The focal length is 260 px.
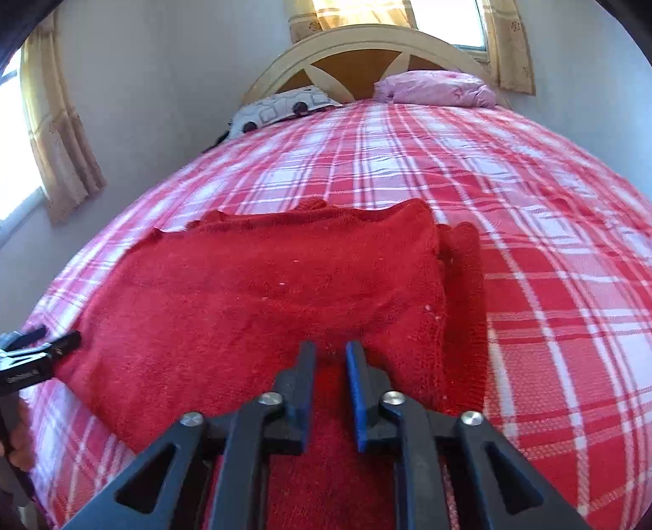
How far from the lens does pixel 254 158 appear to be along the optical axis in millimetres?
607

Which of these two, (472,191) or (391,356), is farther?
(472,191)

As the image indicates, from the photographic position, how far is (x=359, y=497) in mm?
71

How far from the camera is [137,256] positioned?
0.26 meters

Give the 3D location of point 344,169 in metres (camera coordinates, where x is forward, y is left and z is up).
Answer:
(0.385, -0.028, 0.148)

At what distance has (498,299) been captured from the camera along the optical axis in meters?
0.14

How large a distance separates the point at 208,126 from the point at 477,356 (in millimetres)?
2193

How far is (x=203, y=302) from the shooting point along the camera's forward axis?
17.6 cm

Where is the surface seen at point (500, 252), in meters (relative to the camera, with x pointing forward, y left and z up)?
(0.175, -0.140, 0.012)

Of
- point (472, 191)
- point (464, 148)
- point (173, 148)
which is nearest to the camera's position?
point (472, 191)

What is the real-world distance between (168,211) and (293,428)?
532mm

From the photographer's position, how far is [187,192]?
1.695 feet

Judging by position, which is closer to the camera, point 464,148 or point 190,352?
point 190,352

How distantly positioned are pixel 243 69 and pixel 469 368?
6.684 ft

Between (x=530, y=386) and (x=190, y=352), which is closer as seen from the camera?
(x=530, y=386)

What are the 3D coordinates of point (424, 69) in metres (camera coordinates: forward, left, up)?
(1.168, -0.593, 1.207)

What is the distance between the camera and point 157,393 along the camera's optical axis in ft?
0.40

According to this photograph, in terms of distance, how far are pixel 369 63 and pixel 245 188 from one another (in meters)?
1.45

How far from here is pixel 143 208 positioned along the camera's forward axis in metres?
0.56

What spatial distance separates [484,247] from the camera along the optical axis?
18.2 cm

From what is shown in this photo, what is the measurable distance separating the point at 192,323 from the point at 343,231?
140 millimetres

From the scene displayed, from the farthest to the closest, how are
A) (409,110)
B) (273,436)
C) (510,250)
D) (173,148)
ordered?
(173,148)
(409,110)
(510,250)
(273,436)

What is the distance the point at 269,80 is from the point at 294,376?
6.258 ft
